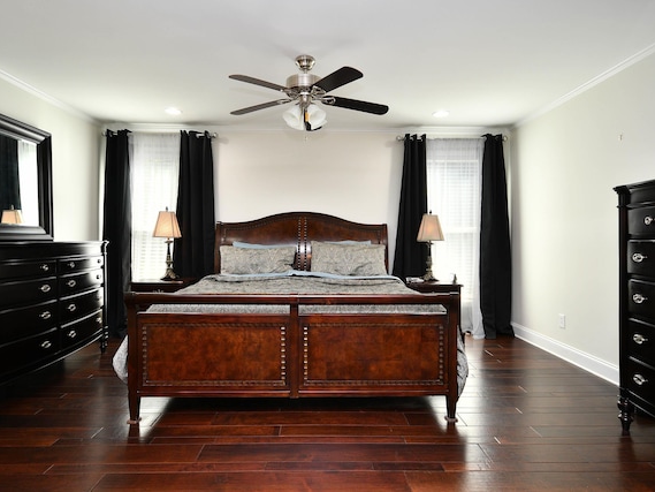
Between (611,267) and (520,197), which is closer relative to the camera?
(611,267)

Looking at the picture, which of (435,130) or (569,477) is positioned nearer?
(569,477)

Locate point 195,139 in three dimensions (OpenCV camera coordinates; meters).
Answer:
(-1.51, -1.21, 4.68)

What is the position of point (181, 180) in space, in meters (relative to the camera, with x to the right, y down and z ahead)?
(-1.67, -0.75, 4.67)

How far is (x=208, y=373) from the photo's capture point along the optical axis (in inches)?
95.8

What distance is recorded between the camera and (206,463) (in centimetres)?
201

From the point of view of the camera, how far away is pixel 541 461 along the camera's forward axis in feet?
6.90

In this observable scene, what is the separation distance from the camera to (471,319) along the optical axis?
4.90 meters

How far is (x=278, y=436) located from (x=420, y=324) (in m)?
1.04

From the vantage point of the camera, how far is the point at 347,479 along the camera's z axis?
190 cm

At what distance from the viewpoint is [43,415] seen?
8.32ft

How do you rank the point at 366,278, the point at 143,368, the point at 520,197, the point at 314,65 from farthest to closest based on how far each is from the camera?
the point at 520,197
the point at 366,278
the point at 314,65
the point at 143,368

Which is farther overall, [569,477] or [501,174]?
[501,174]

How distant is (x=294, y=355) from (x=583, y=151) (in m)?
3.06

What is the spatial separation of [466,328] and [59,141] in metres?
4.78

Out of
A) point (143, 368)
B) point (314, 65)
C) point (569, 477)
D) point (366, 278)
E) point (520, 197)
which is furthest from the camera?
point (520, 197)

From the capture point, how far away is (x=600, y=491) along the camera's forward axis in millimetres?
1860

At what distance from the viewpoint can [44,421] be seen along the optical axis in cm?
246

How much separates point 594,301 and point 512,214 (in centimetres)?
164

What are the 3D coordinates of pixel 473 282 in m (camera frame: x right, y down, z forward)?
(1.70, 0.43, 4.93)

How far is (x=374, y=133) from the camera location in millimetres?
4935

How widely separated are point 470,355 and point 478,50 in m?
2.65

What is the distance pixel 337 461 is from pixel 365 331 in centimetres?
73
